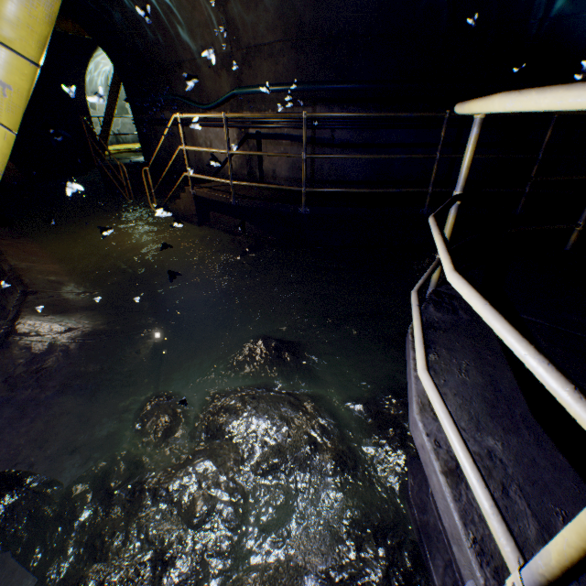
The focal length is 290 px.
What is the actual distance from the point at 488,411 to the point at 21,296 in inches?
173

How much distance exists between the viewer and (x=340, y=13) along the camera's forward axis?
13.8 feet

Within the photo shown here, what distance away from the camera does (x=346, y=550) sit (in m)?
1.51

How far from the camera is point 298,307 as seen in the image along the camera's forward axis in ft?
12.9

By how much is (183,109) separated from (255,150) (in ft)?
8.56

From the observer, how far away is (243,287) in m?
4.39

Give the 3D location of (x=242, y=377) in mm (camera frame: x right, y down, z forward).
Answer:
(-459, 765, 2646)

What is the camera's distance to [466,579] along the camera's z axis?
94 cm

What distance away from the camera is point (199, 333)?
344 cm

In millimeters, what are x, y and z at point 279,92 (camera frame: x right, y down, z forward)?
(-234, -3531, 5172)

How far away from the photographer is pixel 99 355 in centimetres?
287

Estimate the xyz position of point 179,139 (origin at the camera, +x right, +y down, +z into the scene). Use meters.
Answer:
(-2.99, -4.05, 7.75)

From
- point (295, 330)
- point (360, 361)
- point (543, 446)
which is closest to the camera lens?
point (543, 446)

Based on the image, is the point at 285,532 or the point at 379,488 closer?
the point at 285,532

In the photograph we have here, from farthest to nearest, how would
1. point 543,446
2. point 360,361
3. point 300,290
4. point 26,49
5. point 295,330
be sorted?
point 300,290 > point 295,330 > point 360,361 > point 26,49 > point 543,446

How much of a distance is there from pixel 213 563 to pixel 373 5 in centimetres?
623

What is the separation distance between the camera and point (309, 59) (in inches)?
185

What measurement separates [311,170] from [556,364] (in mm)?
5592

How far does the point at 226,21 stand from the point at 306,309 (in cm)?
525

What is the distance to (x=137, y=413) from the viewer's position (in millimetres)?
2318

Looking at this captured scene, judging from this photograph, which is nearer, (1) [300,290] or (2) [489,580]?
(2) [489,580]

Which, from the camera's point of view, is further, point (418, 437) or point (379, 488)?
point (379, 488)

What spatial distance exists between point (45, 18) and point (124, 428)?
2.76 metres
